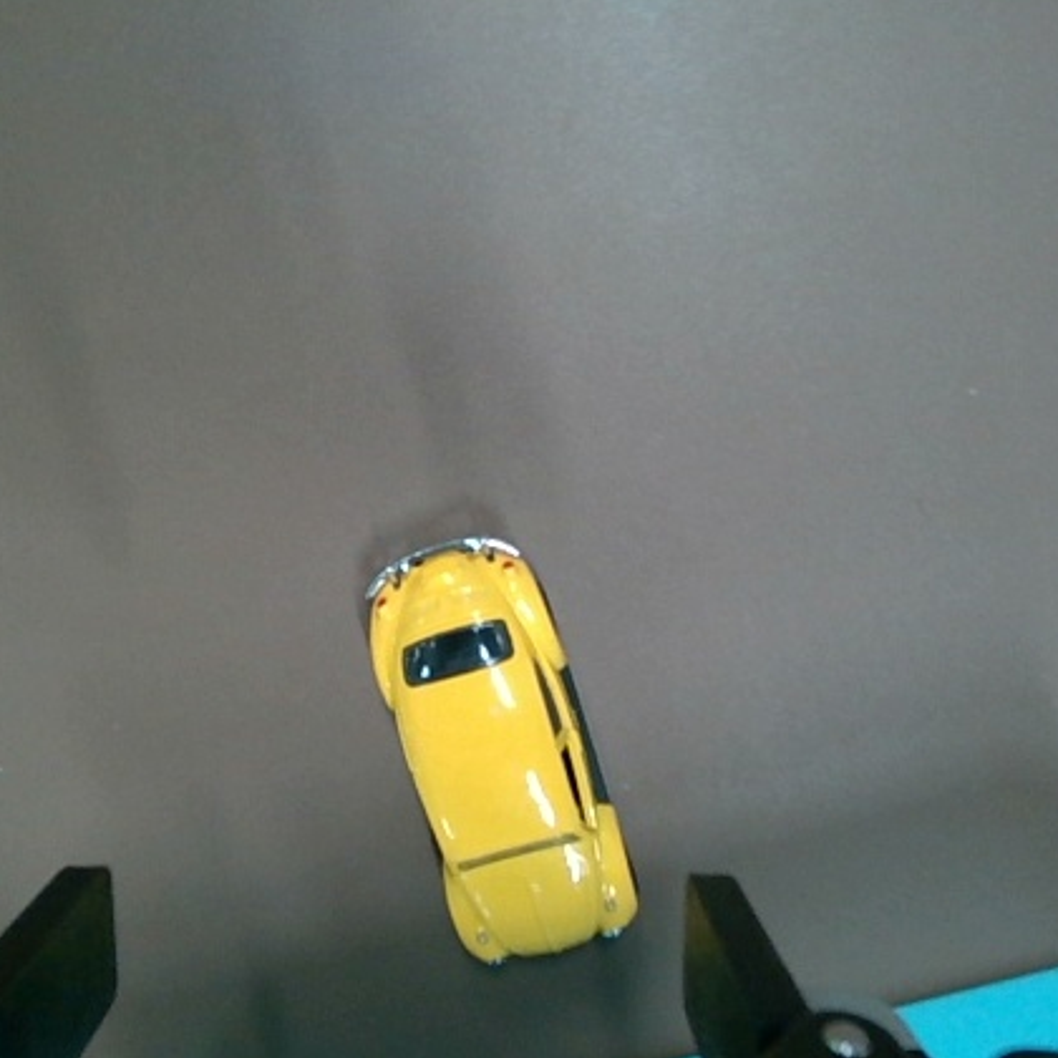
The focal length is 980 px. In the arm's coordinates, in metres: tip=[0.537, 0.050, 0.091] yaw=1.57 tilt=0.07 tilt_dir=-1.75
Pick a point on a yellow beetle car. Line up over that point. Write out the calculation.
Yellow beetle car: at (469, 661)
Going straight down, the gripper lands at: (441, 767)
Offset right in the image ≈ 0.007 m
Offset up in the image ≈ 0.025 m
Image right, in the arm's axes = (cos(yaw), sin(yaw)) = (cos(1.57), sin(1.57)) = (0.001, 1.000)
Image up, in the arm's axes = (-sin(yaw), cos(yaw)) = (-1.000, 0.001)
Move = offset right × image right + offset up × image up = 0.007 × (0.001, 1.000) + 0.025 × (-1.000, 0.001) = (-0.025, 0.007) m
Goal = tip + move = (0.537, 0.050) + (-0.025, 0.007) = (0.512, 0.057) m
Distance to move = √((-0.025)² + 0.007²) = 0.026 m
Lined up to begin with (within 0.02 m)? 0.026 ≥ 0.02, so no
